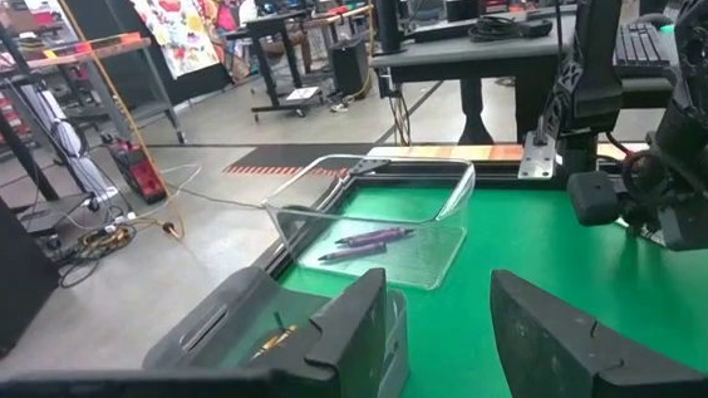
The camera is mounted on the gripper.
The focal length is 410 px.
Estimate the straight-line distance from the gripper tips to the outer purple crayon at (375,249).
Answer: 415 mm
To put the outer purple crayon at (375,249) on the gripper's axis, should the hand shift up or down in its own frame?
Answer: down
